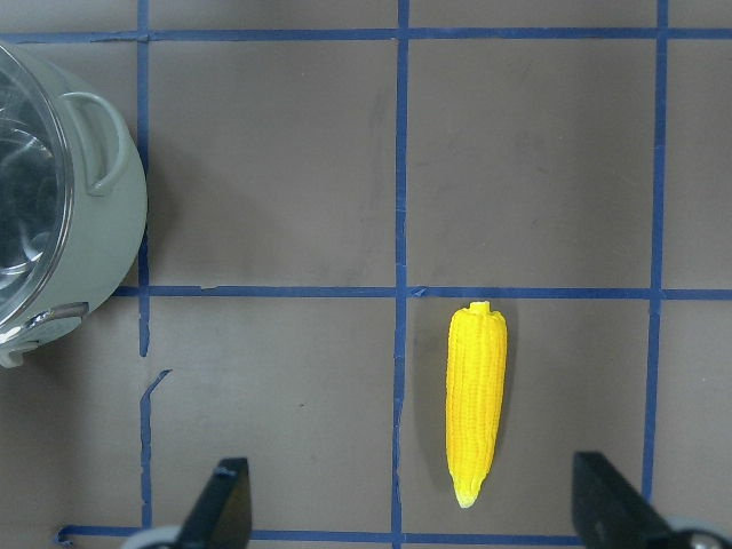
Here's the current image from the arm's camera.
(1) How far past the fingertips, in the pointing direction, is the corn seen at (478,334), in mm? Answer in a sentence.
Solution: Projected onto the approach axis, the distance from the fingertips to the corn seen at (478,334) comes to 295 millimetres.
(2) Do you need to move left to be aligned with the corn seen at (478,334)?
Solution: Nope.
